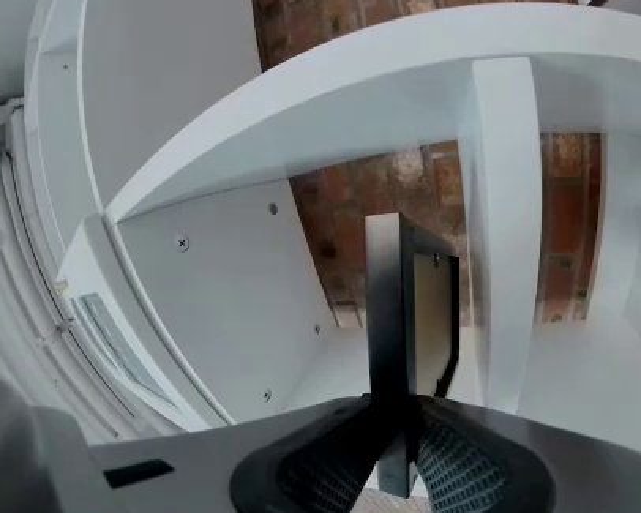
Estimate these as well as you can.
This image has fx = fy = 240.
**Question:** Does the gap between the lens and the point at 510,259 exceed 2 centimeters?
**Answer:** yes

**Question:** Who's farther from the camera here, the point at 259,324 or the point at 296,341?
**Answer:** the point at 296,341

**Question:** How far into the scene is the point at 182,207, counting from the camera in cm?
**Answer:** 21.3 centimeters

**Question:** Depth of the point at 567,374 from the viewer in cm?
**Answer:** 14.8 centimeters

